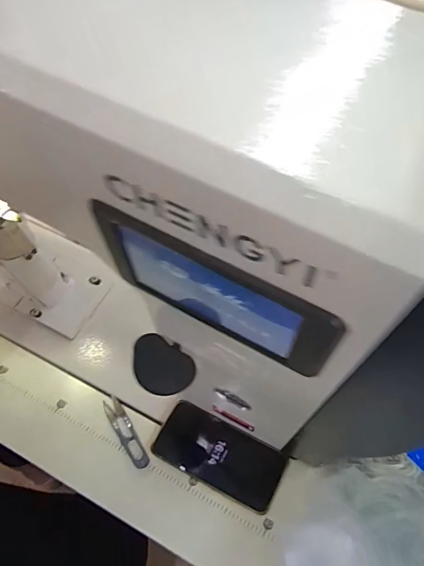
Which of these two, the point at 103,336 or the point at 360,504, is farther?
the point at 103,336

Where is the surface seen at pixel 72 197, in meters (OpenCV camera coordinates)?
(-0.074, -0.044, 0.223)

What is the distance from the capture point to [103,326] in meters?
0.58

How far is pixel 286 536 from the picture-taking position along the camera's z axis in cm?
38.0

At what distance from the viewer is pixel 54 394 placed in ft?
1.73

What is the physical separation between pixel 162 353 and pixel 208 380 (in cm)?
19.6

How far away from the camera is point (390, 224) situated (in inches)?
5.17

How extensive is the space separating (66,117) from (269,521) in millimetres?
448

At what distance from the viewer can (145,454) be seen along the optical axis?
0.47 m

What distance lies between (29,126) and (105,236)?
68 mm

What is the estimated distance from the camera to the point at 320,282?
0.17 m

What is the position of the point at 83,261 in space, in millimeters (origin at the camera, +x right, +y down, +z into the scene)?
(-191, -28, 612)

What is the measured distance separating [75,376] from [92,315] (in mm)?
90

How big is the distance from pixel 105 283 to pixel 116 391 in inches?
6.47

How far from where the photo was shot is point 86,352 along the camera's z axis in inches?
22.00

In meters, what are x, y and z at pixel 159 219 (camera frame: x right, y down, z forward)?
(-0.024, -0.029, 0.195)

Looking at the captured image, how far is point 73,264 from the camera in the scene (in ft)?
2.00

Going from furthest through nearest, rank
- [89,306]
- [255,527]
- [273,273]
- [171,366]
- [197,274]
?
[89,306]
[255,527]
[171,366]
[197,274]
[273,273]

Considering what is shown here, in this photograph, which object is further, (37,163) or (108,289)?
(108,289)

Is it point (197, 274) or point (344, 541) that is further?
point (344, 541)

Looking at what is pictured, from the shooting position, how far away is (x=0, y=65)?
0.18m

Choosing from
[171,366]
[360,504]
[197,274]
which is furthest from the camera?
[360,504]

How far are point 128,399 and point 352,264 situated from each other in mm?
440
